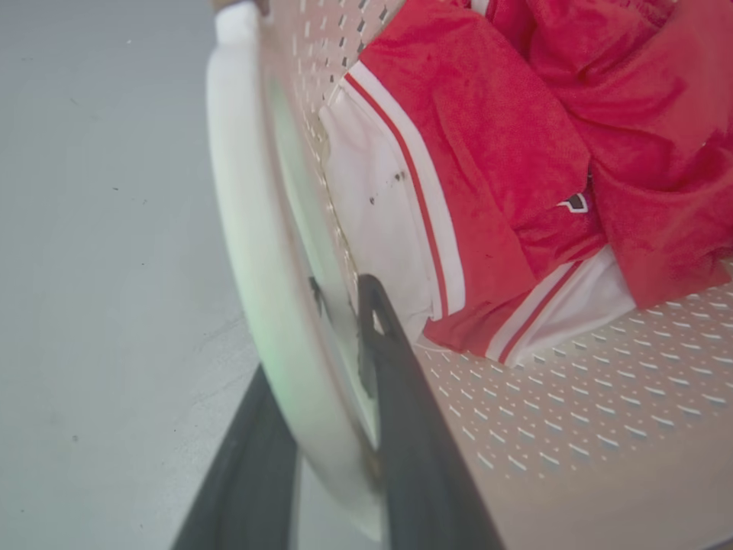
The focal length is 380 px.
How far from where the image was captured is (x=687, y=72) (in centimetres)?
17.7

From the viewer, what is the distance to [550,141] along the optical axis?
202mm

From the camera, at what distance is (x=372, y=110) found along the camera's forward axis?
0.661 ft

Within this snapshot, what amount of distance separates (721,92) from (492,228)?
0.128 meters

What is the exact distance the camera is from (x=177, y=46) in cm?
22.1

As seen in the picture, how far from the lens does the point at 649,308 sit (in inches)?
9.10

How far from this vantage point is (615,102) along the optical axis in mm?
189

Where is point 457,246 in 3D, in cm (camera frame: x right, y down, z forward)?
(5.3, -1.7, 21.9)

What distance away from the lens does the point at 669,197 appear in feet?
0.650

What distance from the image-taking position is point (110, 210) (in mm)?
235

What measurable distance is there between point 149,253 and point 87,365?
0.269 feet

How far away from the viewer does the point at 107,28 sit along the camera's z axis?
0.216 m

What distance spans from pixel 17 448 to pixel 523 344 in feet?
1.065

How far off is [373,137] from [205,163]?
0.112 m

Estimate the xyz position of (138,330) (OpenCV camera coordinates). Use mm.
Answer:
(-149, 36, 237)

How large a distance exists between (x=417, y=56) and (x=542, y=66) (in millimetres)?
66

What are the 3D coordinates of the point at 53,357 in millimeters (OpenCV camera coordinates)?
(-203, 54, 229)

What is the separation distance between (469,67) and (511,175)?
0.063 meters
